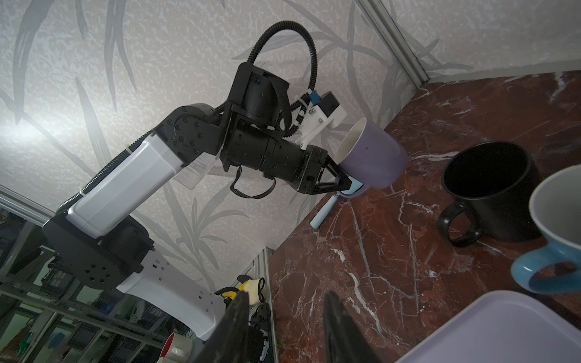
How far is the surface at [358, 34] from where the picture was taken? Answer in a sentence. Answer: The range from the camera to the surface at [358, 34] is 0.579 meters.
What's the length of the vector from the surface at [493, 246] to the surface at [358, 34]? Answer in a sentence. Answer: distance from the surface at [493, 246] to the surface at [358, 34] is roughly 0.569 meters
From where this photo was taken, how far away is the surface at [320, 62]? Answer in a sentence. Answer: The surface at [320, 62] has a depth from the camera of 0.592 meters.
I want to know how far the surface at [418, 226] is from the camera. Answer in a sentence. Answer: In camera coordinates, the surface at [418, 226] has a depth of 0.368 meters.
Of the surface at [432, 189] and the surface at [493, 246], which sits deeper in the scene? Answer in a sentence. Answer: Comparing the surface at [493, 246] and the surface at [432, 189], the more distant object is the surface at [432, 189].
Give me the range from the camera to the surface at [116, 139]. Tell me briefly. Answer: The camera depth at the surface at [116, 139] is 0.580 meters.
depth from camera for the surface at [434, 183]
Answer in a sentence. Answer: From where the picture was taken, the surface at [434, 183] is about 0.390 meters away.
